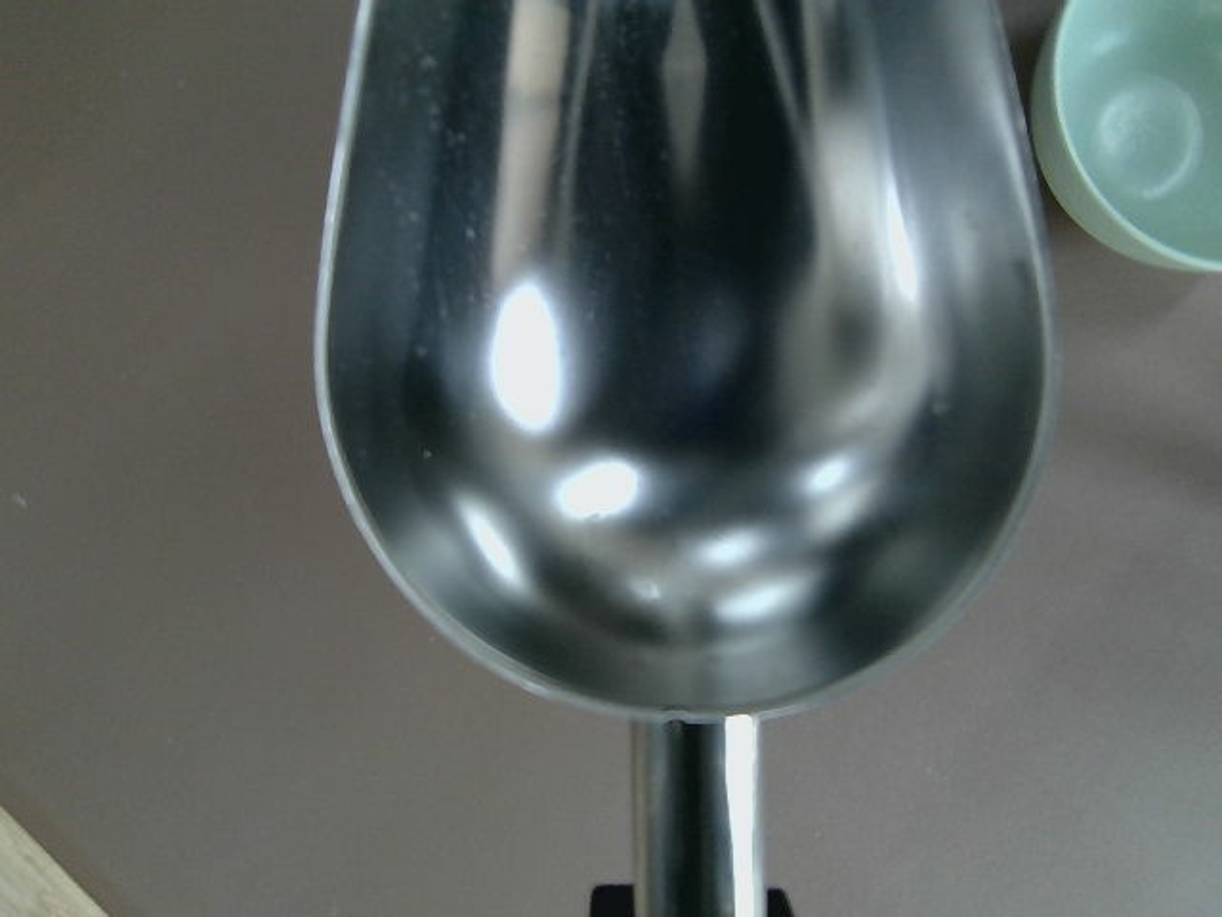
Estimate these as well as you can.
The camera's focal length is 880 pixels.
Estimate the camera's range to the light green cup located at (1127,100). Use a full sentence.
The light green cup located at (1127,100) has a depth from the camera of 363 mm.
